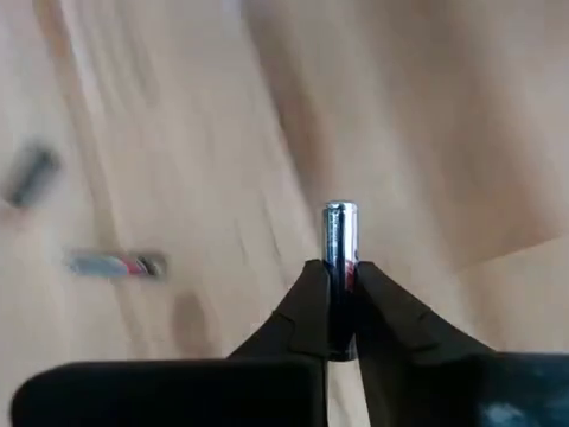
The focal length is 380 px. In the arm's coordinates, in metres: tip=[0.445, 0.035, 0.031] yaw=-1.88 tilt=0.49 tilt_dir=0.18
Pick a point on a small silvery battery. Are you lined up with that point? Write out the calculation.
Small silvery battery: at (339, 229)
Where the gripper would land: (358, 269)
Gap right in the picture ≈ 0.002 m
Gap up in the picture ≈ 0.014 m
Picture right, in the arm's axes = (cos(yaw), sin(yaw)) = (cos(-1.88), sin(-1.88)) = (-0.304, -0.953)
Picture up, in the arm's axes = (-sin(yaw), cos(yaw)) = (0.953, -0.304)
Move = gap right * picture right + gap up * picture up = 0.002 * (-0.304, -0.953) + 0.014 * (0.953, -0.304) = (0.013, -0.006) m
Goal = tip + move = (0.445, 0.035) + (0.013, -0.006) = (0.458, 0.029) m
Distance to move = sqrt(0.013^2 + (-0.006)^2) = 0.014 m
Lined up (within 0.02 m)? 0.014 < 0.02, so yes
